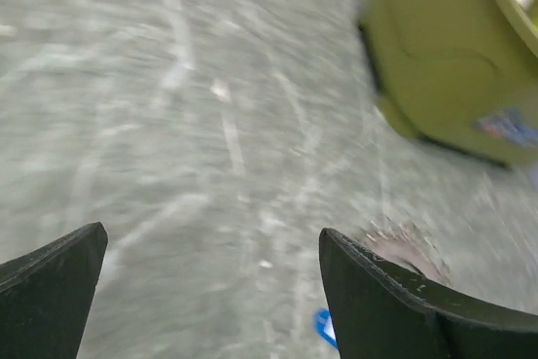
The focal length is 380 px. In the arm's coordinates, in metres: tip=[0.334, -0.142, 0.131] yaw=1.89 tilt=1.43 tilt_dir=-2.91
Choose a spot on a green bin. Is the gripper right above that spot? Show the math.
Green bin: pixel (450, 40)
Going straight down, the gripper lands at: (123, 297)
Gap right in the picture ≈ 0.263 m
Gap up in the picture ≈ 0.269 m
Picture right, in the arm's axes = (cos(yaw), sin(yaw)) = (cos(1.89), sin(1.89)) = (-0.314, 0.949)
Picture up, in the arm's axes = (-sin(yaw), cos(yaw)) = (-0.949, -0.314)
Move = gap right * picture right + gap up * picture up = 0.263 * (-0.314, 0.949) + 0.269 * (-0.949, -0.314) = (-0.338, 0.165) m
New position = tip + move = (0.334, -0.142) + (-0.338, 0.165) = (-0.004, 0.023) m
Distance to move = sqrt((-0.338)^2 + 0.165^2) = 0.376 m
Lined up (within 0.02 m)? 0.376 >= 0.02, so no
